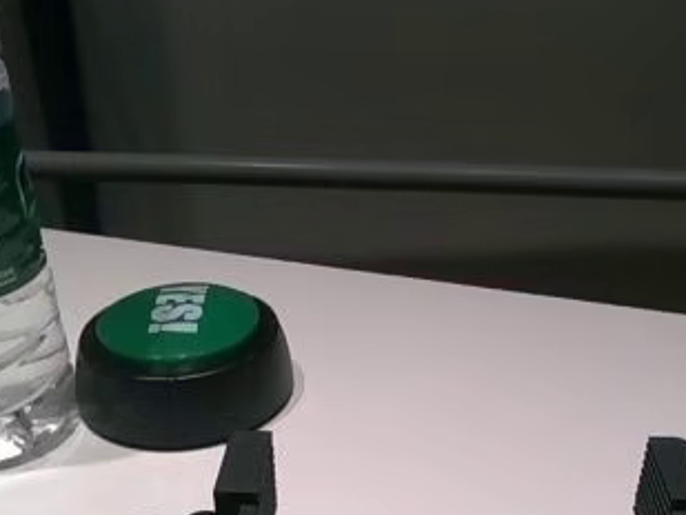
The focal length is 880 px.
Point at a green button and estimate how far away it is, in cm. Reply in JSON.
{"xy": [180, 329], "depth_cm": 34.0}
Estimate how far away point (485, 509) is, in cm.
30.4
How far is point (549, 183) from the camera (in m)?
0.735
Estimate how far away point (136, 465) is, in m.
0.325
